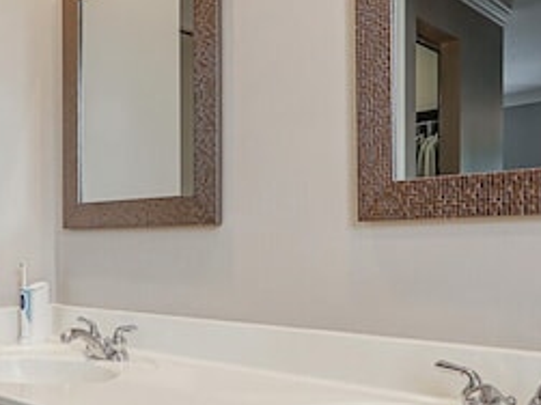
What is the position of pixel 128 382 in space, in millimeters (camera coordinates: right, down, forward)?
(-306, 385, 1451)

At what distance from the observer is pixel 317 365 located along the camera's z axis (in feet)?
4.77

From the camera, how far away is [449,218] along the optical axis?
1338 millimetres

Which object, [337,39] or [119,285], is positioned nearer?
[337,39]

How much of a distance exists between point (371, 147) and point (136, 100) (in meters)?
0.73

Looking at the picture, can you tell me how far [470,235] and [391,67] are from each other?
0.35 m

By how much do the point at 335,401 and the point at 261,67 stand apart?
29.4 inches

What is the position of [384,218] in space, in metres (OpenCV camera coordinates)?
(0.21, 0.03, 1.40)

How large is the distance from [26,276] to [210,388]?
0.84m

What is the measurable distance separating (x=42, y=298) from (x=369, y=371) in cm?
98

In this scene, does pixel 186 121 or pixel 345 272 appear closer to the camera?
pixel 345 272

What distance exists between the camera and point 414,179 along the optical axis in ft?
4.52

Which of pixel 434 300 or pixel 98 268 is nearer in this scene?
pixel 434 300

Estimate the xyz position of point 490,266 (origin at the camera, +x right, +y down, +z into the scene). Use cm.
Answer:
(37, 11, 130)

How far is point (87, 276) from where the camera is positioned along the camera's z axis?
1.95m

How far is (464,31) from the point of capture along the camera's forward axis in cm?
136

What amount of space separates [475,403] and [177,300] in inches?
31.1

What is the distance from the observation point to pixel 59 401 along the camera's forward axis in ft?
3.98

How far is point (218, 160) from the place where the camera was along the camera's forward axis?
5.42 ft

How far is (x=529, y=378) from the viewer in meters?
1.23

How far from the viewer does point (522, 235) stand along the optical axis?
1.27 meters
